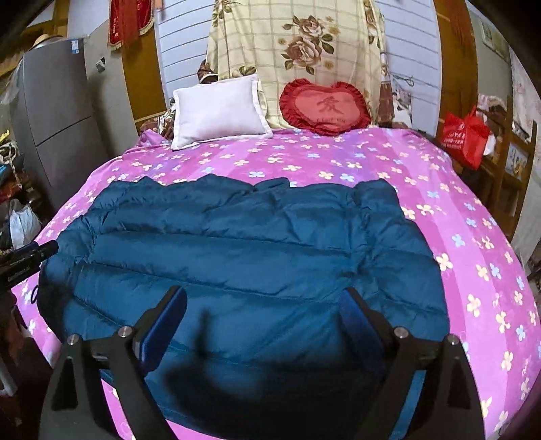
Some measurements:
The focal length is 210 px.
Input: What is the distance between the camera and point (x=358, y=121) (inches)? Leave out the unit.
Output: 32.2
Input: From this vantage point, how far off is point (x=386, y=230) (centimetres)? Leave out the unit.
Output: 17.5
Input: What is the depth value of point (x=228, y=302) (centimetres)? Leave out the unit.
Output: 14.4
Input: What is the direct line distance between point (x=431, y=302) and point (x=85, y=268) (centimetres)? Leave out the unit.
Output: 36.1
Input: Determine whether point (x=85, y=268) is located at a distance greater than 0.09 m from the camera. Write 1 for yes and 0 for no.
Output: 1
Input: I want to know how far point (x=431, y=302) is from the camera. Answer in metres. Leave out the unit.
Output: 0.116
